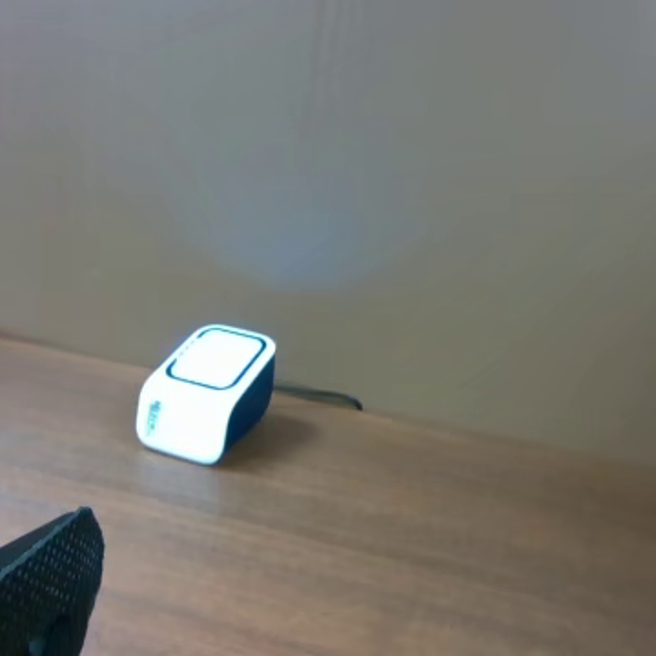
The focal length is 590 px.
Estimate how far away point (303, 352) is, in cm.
66.2
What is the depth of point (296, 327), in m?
0.654
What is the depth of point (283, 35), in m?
0.563
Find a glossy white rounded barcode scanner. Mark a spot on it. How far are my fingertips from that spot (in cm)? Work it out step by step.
Where the fingertips would meet: at (385, 543), depth ≈ 9.5 cm
Glossy white rounded barcode scanner: at (206, 390), depth ≈ 51.7 cm
Forward = object depth - fingertip depth = 51.7 - 9.5 = 42.2 cm
Right of the fingertips ≈ -15.7 cm
Down from the fingertips ≈ 2.2 cm
Distance = √(forward² + right² + down²) = √(42.2² + (-15.7)² + 2.2²) = 45.1 cm
